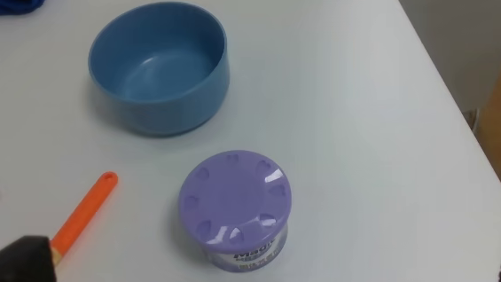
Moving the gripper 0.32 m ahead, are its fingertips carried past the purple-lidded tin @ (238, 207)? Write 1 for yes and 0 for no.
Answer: 1
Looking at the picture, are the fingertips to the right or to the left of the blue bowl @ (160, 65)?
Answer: right
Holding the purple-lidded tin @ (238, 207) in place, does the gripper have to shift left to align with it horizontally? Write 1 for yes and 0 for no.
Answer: 1
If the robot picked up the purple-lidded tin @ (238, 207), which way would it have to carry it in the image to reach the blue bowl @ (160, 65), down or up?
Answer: up
